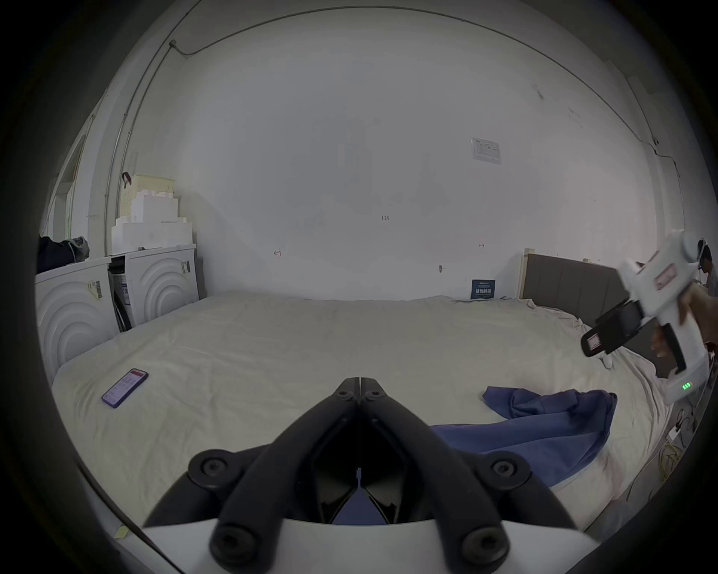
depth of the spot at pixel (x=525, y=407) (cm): 29.6
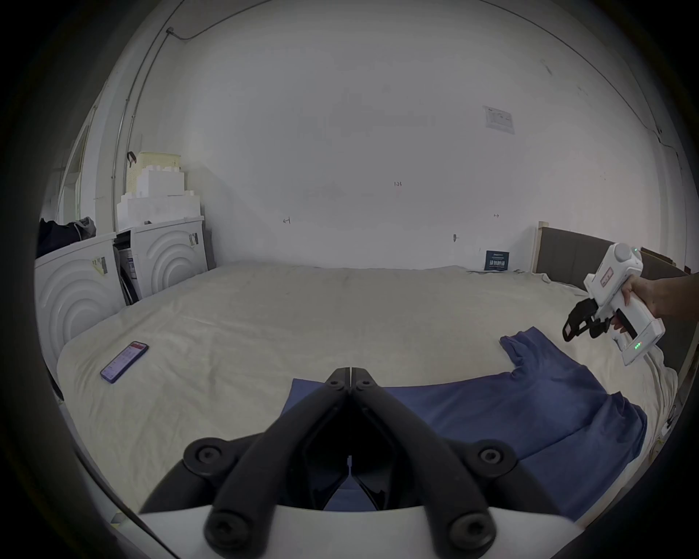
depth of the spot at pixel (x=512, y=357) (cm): 33.4
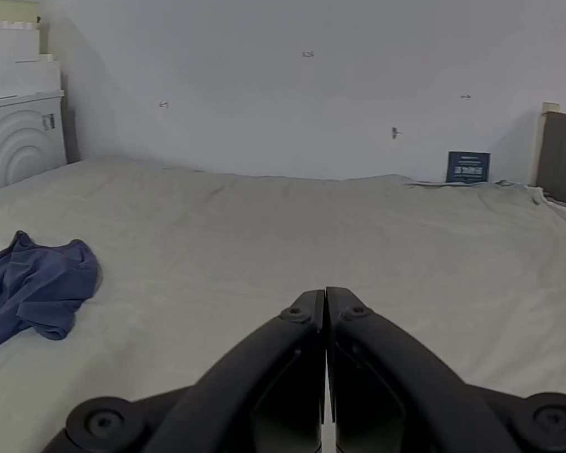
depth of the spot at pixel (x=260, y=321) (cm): 48.2
